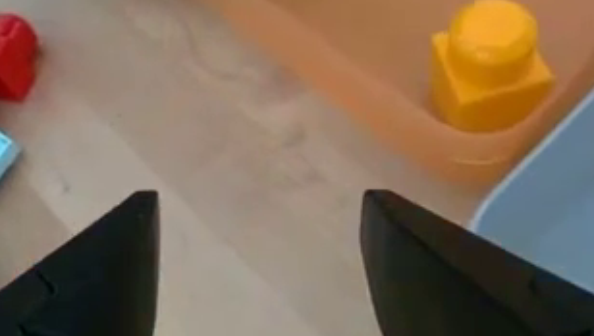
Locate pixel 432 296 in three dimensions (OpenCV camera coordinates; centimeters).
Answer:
(1.7, 1.6, 8.5)

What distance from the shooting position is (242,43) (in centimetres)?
29.6

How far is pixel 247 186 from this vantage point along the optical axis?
0.875ft

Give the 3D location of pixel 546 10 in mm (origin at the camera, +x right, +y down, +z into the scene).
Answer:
(102, -66, 271)

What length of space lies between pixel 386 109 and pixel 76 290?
159 mm

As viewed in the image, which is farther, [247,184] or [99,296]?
[247,184]

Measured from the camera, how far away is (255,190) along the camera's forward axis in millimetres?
265

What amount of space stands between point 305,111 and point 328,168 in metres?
0.029

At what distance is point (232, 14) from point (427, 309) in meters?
0.217

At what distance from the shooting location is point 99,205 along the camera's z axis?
276mm

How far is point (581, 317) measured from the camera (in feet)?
0.226

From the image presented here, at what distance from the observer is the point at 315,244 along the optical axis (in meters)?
0.252

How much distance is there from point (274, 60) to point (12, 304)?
235 millimetres

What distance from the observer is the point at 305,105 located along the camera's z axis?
0.277 meters

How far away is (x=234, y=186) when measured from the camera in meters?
0.268

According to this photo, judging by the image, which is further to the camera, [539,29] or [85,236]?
[539,29]

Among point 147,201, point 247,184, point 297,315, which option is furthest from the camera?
point 247,184
